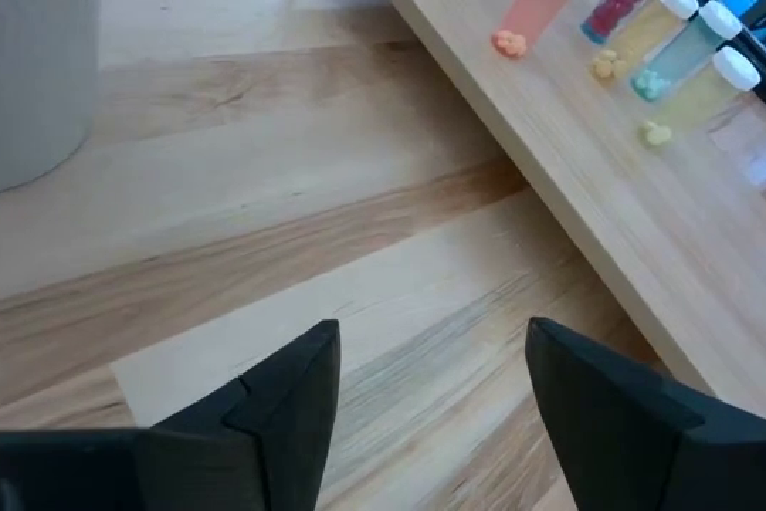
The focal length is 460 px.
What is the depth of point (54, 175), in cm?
17.6
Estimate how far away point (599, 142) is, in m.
0.268
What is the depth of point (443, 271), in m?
0.234
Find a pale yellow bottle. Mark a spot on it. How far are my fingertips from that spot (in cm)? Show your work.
Where the fingertips would meet: at (434, 340), depth ≈ 11.0 cm
Pale yellow bottle: at (725, 78), depth ≈ 24.6 cm
Forward = object depth − fingertip depth = 24.6 − 11.0 = 13.6 cm
Right of the fingertips ≈ 17.1 cm
Down from the fingertips ≈ -11.7 cm
Distance = √(forward² + right² + down²) = √(13.6² + 17.1² + (-11.7)²) = 24.8 cm
